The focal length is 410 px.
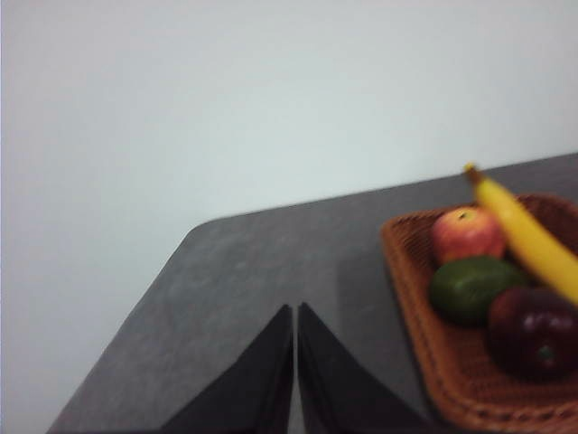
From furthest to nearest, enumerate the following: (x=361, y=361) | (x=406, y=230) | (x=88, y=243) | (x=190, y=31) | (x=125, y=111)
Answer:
(x=88, y=243) → (x=125, y=111) → (x=190, y=31) → (x=406, y=230) → (x=361, y=361)

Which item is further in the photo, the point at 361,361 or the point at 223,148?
the point at 223,148

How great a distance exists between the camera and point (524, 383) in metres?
0.295

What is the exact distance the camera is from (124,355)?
1.481 feet

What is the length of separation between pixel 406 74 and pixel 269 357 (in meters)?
0.679

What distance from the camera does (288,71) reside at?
0.689 m

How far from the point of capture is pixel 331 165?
2.450ft

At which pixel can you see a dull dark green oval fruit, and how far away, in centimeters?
(470, 287), 34.0 centimeters

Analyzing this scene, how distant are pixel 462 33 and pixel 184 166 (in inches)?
20.48

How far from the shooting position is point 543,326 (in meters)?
0.274

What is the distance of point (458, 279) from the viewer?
34.6 centimetres

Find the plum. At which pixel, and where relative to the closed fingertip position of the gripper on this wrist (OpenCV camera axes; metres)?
(533, 330), offset (0.158, 0.046, 0.154)

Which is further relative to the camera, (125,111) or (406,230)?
(125,111)

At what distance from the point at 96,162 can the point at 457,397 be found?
0.720m

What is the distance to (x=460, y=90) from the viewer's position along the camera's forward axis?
0.692 m

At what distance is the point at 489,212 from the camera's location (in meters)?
0.409

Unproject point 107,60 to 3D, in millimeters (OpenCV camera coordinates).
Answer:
(-314, -263, 689)

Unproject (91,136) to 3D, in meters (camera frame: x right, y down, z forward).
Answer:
(-0.364, -0.144, 0.737)

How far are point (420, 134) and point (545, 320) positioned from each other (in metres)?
0.497
